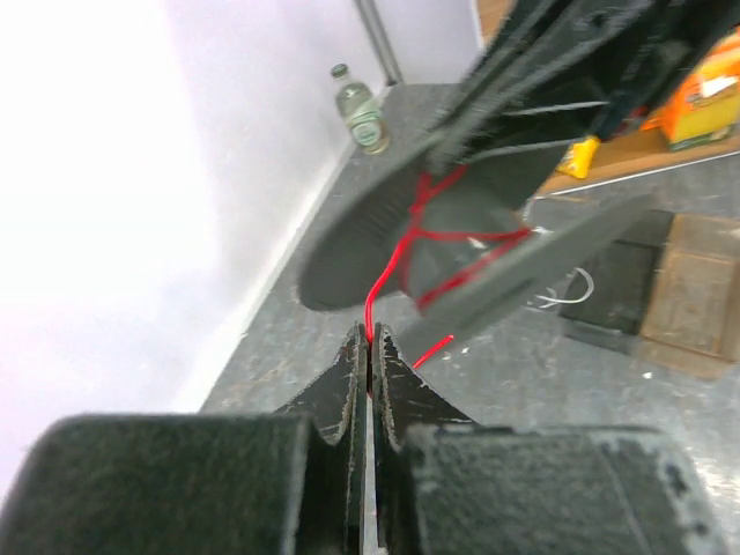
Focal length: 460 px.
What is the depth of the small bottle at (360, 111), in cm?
80.4
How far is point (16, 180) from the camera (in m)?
0.472
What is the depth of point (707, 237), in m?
0.506
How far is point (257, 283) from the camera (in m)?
0.774
